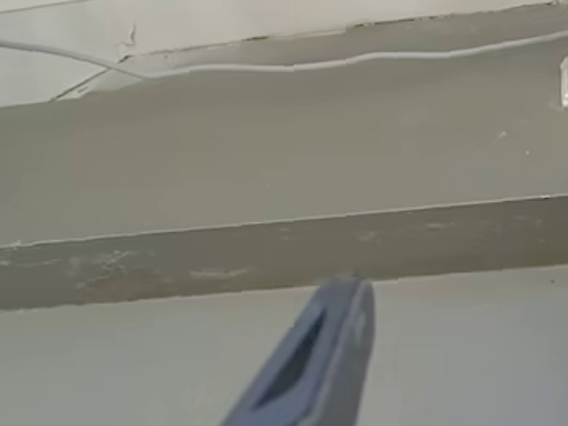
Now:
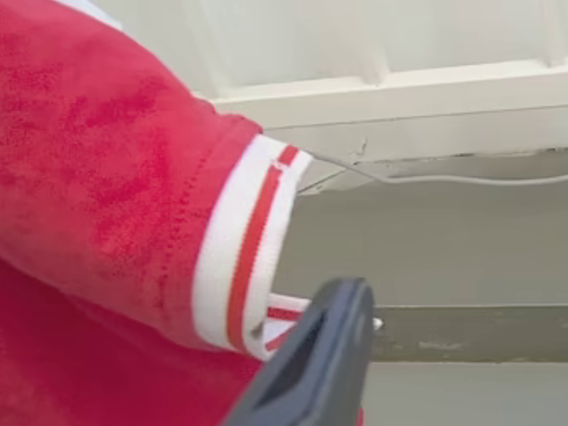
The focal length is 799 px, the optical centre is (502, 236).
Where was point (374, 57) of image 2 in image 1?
out of view
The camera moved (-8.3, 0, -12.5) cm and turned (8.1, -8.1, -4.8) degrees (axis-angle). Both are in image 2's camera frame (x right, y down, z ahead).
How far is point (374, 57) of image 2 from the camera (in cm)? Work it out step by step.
Same point in image 1: out of view, so can't triangulate
Depth ≈ 81.2 cm
